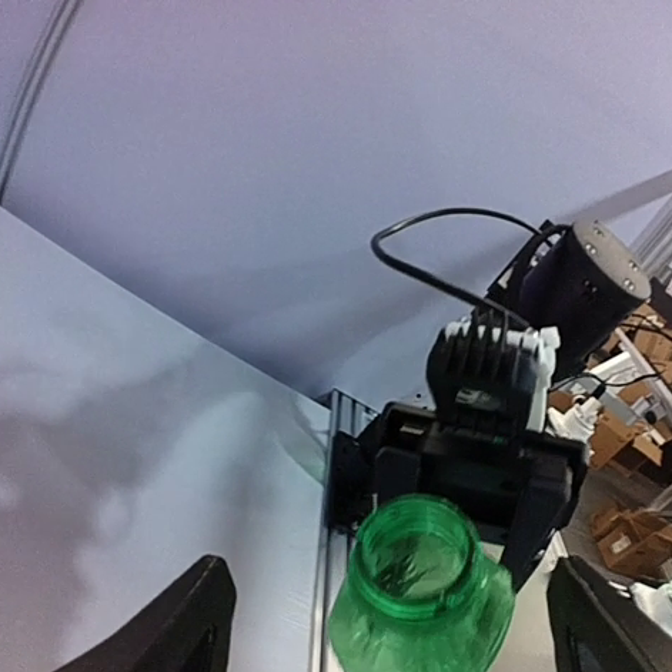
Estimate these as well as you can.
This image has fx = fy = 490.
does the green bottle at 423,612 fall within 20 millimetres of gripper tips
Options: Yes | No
Yes
